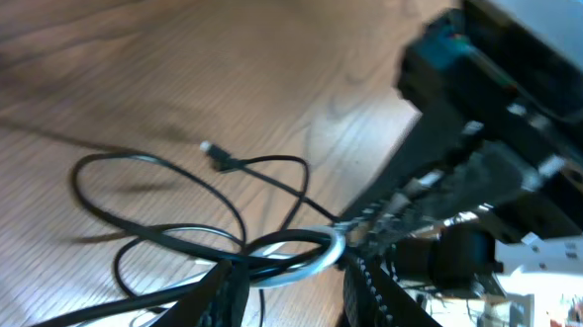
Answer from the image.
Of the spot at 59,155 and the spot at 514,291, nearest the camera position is the spot at 59,155.
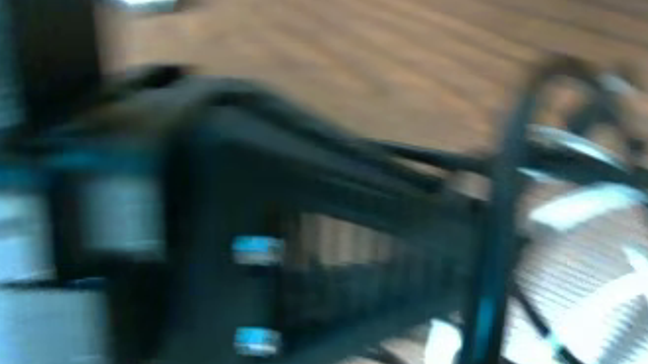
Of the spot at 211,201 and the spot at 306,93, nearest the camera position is the spot at 211,201.
